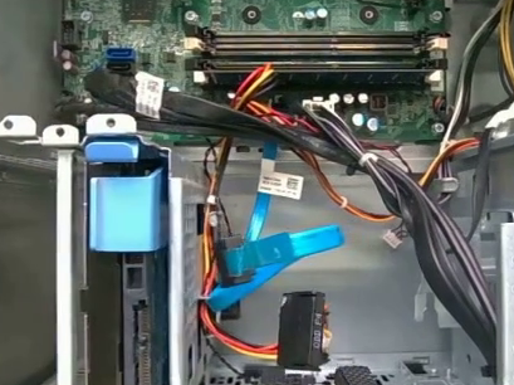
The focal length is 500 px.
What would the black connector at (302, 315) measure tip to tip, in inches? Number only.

1.1

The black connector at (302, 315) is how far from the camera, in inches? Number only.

7.7

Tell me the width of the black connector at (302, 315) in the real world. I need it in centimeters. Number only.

1.7

